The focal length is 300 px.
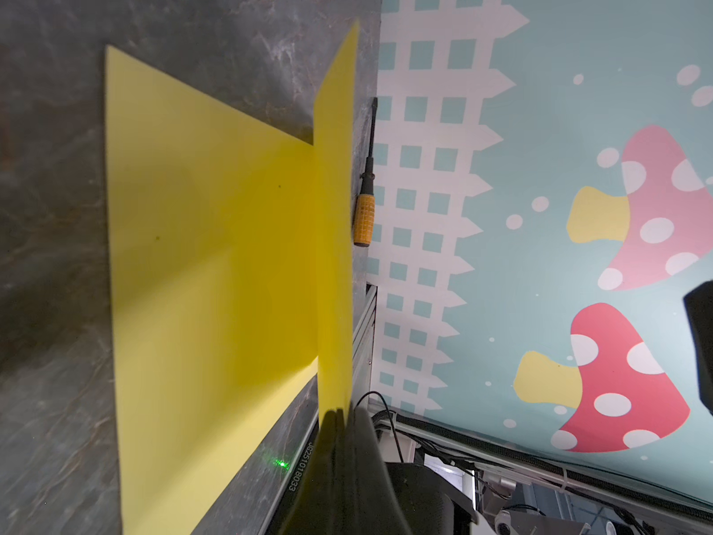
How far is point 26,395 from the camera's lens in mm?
74

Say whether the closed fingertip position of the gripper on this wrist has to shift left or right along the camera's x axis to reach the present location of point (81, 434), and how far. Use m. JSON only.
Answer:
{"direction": "left", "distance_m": 0.080}

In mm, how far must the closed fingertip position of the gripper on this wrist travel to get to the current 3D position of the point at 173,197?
96

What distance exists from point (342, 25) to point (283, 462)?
0.333 metres

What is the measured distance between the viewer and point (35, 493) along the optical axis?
7.9cm

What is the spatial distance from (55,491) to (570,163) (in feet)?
1.670

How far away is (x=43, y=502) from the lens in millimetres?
82

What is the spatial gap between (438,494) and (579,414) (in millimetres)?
403

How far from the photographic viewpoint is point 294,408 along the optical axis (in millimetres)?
257

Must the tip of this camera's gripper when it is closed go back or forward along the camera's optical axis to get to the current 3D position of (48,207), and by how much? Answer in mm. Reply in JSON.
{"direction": "back", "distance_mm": 25}

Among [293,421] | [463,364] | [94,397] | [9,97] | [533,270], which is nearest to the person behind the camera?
[9,97]

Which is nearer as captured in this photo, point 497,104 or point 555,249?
point 497,104

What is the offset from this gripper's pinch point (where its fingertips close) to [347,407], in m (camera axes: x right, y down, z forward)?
(0.002, -0.004, 0.005)

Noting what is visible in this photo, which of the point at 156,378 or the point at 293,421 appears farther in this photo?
the point at 293,421

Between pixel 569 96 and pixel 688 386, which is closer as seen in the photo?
pixel 569 96

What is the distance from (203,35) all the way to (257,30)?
38 mm

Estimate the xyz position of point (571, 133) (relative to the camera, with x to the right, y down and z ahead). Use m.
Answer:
(0.265, -0.155, 0.380)

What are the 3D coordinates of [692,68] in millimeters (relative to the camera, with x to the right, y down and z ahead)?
(355, -197, 329)

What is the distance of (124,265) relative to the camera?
93 mm

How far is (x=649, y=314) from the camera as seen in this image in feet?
1.436

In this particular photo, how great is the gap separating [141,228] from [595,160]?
0.480m

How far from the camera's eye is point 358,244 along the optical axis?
33.6 cm

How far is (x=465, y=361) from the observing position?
1.831 feet

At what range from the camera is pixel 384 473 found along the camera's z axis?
0.069 metres

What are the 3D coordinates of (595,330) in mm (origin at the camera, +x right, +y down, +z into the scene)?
(355, 87, 468)

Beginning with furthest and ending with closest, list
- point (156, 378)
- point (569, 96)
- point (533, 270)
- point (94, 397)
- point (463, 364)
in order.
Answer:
point (463, 364) > point (533, 270) > point (569, 96) > point (156, 378) > point (94, 397)

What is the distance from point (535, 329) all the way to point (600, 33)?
0.370 m
